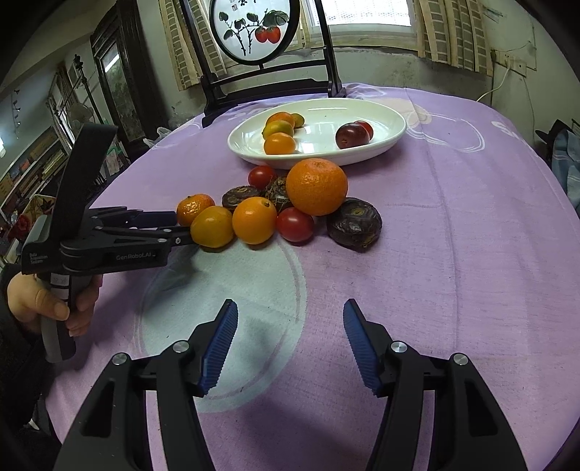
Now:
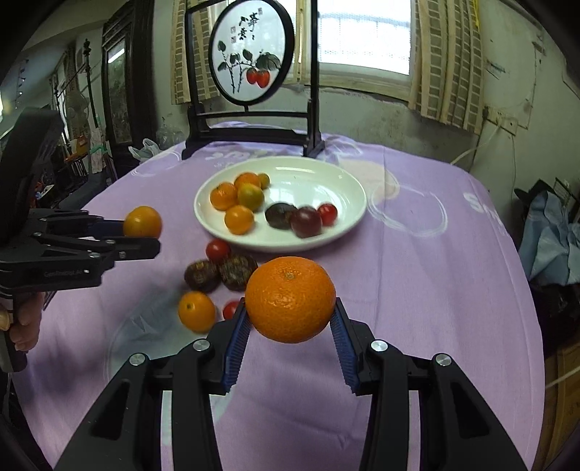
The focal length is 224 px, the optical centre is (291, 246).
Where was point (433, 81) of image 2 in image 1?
[437, 27]
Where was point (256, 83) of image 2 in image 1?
[267, 41]
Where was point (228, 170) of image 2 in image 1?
[257, 116]
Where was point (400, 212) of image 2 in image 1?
[438, 133]
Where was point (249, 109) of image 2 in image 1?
[264, 66]
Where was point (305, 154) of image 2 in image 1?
[331, 97]
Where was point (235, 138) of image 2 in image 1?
[255, 98]
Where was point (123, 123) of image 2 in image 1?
[132, 120]
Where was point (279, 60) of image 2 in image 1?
[287, 14]
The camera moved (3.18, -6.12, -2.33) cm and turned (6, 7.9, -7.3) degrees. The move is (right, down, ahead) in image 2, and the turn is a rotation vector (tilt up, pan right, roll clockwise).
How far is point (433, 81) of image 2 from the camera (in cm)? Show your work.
In image 1: (437, 27)
Lens distortion: too large to triangulate
Depth by eye ≈ 50.6 cm
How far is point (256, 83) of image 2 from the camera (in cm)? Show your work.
In image 1: (267, 41)
Lens distortion: too large to triangulate
Depth by eye ≈ 39.5 cm
